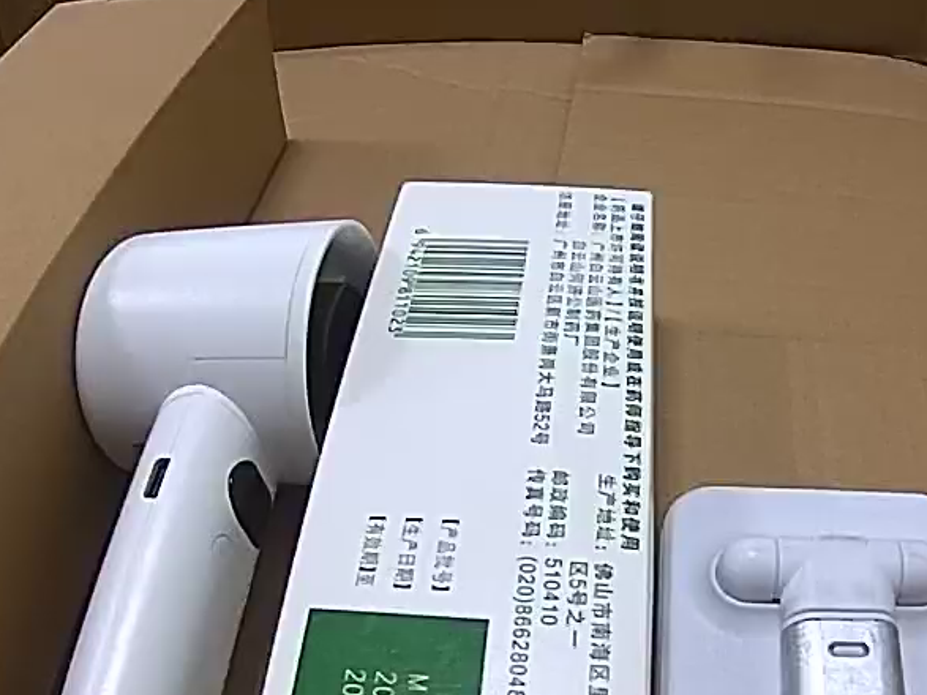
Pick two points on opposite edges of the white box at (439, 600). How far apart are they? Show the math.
Real span ≈ 6.1 cm
Edge pixels: (286, 593), (650, 610)
Span in the image = √((650 - 286)² + (610 - 593)²) = 364 px
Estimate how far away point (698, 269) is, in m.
0.268
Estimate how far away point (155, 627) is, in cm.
15.5
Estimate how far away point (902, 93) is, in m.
0.336
